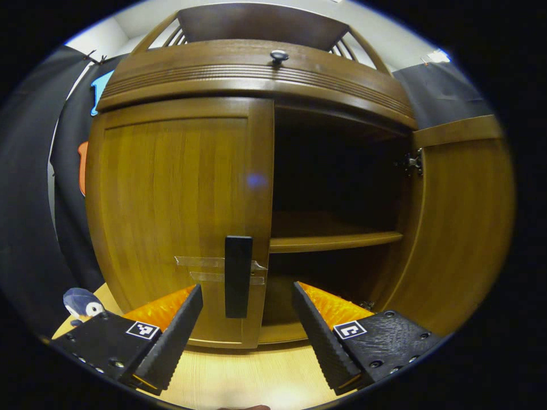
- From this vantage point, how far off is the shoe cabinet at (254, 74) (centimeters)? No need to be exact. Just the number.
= 17
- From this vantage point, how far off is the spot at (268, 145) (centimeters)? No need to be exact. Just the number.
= 20
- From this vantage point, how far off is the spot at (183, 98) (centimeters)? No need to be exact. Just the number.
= 16
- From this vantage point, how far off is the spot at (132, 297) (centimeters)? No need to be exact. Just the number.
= 20
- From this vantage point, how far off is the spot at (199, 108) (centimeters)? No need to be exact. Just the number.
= 17
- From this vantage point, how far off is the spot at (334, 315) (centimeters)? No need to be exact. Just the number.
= 9
